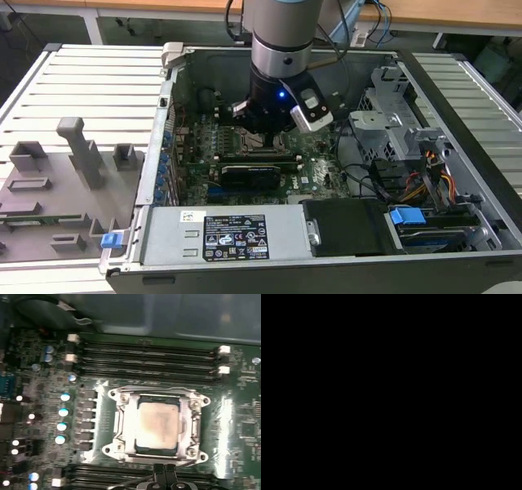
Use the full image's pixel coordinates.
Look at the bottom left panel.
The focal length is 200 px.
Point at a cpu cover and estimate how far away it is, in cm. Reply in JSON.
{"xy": [195, 424], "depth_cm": 19.4}
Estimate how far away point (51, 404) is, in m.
0.20
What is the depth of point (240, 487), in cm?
19.3
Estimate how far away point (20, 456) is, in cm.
19.2
